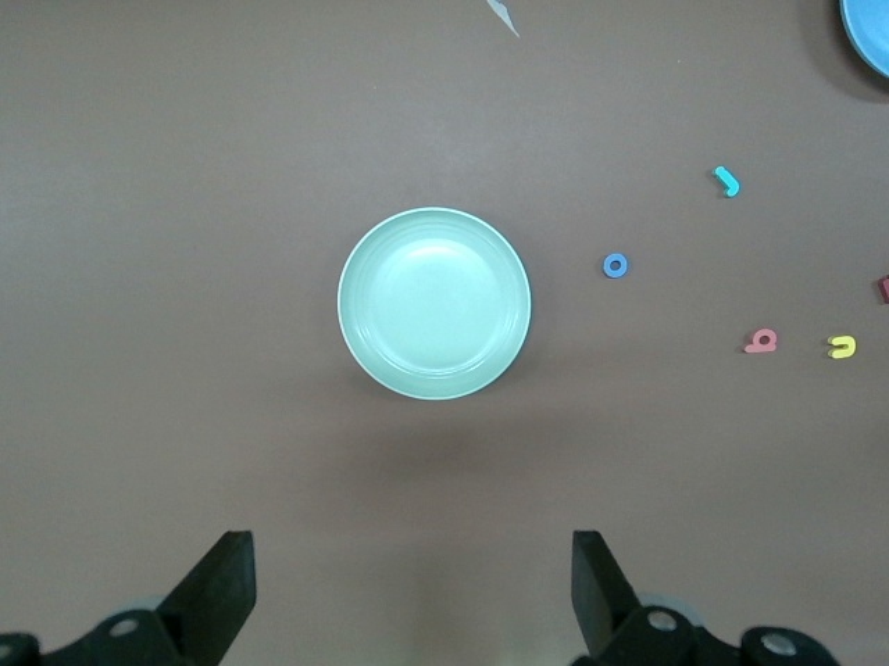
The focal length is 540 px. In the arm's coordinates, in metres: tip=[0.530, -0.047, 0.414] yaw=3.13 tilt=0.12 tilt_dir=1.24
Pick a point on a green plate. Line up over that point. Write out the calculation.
Green plate: pixel (432, 304)
Where the gripper would land: (454, 316)
Offset right in the picture ≈ -0.023 m
Offset up in the picture ≈ 0.013 m
Picture right, in the arm's axes = (cos(yaw), sin(yaw)) = (cos(3.13), sin(3.13)) = (-1.000, 0.012)
Picture up, in the arm's axes = (-sin(yaw), cos(yaw)) = (-0.012, -1.000)
Move = offset right × picture right + offset up × picture up = -0.023 × (-1.000, 0.012) + 0.013 × (-0.012, -1.000) = (0.023, -0.013) m
New position = tip + move = (0.530, -0.047) + (0.023, -0.013) = (0.553, -0.060) m
Distance to move = √(0.023² + (-0.013)²) = 0.026 m
Lined up to begin with (within 0.02 m)? 0.026 ≥ 0.02, so no
